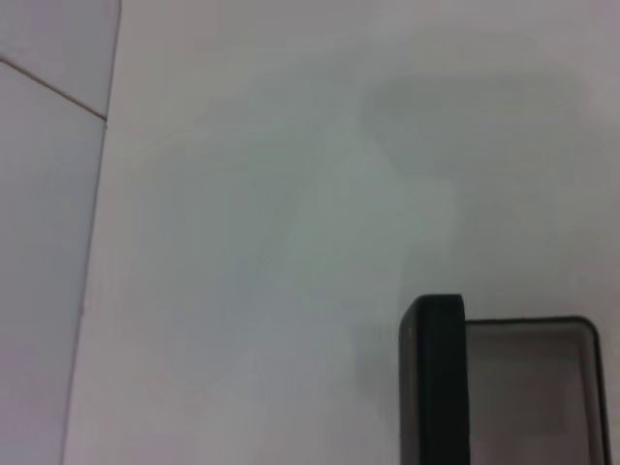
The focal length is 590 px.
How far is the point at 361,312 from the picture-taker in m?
0.305

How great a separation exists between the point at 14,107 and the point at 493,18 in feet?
0.940

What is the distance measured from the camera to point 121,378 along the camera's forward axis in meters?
0.373

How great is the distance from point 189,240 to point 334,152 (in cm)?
11.1

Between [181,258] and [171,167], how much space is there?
0.220ft

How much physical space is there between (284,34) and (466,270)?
19.7 centimetres

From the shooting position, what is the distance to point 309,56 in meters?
0.366

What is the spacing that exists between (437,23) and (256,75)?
0.119 m

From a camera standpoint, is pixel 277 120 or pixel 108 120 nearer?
pixel 277 120

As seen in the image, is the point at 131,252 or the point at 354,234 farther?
the point at 131,252

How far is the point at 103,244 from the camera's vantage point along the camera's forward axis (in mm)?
413

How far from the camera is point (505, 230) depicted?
11.08 inches

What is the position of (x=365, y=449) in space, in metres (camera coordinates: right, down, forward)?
(0.030, 0.103, 0.286)

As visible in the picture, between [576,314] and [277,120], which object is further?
[277,120]

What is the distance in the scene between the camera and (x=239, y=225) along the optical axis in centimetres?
35.9

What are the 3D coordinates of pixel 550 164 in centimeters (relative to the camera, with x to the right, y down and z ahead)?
(11.6, -3.3, 28.0)

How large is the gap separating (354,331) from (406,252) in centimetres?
4.9

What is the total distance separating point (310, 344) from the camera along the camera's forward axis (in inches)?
12.38

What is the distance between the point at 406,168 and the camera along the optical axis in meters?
0.314

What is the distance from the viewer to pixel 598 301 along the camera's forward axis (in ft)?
0.838

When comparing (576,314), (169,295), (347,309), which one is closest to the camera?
(576,314)

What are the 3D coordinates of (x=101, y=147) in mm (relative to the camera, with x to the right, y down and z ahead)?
(-147, -64, 432)

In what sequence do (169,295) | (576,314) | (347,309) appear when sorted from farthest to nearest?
(169,295), (347,309), (576,314)
